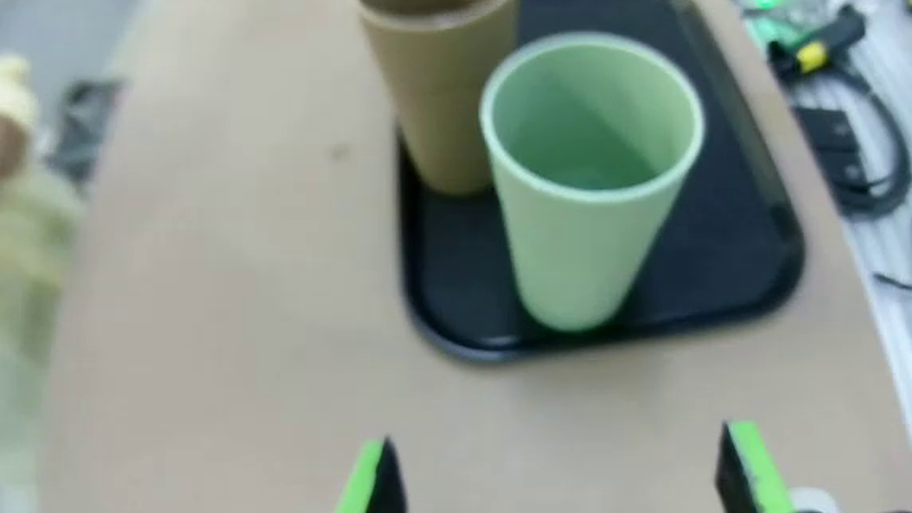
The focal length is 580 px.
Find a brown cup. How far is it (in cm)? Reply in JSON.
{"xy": [439, 54], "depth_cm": 26.5}
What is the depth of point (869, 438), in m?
0.302
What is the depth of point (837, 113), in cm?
59.0
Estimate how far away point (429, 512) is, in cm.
29.7
